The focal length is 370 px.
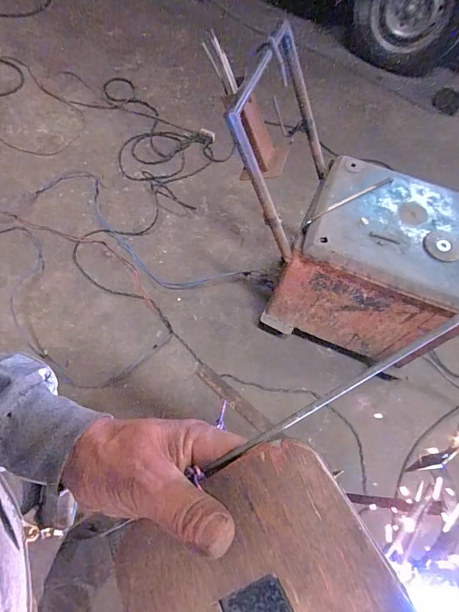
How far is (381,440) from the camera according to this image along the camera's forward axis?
1.32 meters

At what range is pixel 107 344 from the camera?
139.0 cm

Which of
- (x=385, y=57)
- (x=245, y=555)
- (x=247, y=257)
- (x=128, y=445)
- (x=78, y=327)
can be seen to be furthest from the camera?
(x=385, y=57)

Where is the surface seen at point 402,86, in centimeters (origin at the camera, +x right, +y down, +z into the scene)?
(102.1, -129.4, 216.6)

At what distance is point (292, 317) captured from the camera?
1.28 metres

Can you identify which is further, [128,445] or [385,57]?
[385,57]

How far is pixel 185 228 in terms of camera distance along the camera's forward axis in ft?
5.35

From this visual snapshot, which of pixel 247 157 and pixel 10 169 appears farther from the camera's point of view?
pixel 10 169

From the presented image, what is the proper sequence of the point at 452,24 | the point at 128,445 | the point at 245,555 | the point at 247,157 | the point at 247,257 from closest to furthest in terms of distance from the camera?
1. the point at 245,555
2. the point at 128,445
3. the point at 247,157
4. the point at 247,257
5. the point at 452,24

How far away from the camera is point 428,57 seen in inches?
81.39

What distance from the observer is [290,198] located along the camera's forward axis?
1703mm

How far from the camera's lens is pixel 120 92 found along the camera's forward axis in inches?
78.90

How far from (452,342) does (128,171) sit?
5.375 ft

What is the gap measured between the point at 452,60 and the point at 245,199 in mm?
1461

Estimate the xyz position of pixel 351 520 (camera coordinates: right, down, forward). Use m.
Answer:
(0.062, 0.108, 0.187)

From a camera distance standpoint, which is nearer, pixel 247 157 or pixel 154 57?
pixel 247 157

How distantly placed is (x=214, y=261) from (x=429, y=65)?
5.739 ft

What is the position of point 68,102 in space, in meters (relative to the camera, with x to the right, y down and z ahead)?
(-0.864, -1.090, 1.947)

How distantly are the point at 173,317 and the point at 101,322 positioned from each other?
275mm

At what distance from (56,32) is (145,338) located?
2.09 m

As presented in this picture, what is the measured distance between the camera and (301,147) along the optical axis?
5.590 ft

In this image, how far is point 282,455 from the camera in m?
0.21

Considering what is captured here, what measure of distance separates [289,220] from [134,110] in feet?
3.50
